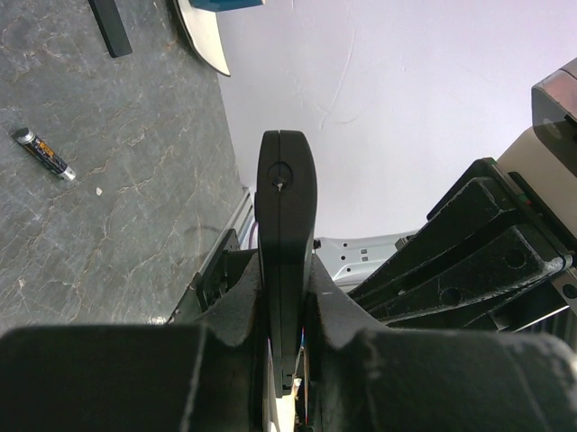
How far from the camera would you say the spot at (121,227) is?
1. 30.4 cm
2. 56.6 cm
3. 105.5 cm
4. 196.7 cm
1
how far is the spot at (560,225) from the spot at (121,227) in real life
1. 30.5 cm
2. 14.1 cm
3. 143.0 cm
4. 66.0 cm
1
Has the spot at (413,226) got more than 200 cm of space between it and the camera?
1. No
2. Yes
1
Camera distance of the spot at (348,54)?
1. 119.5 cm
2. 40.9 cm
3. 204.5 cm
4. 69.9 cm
4
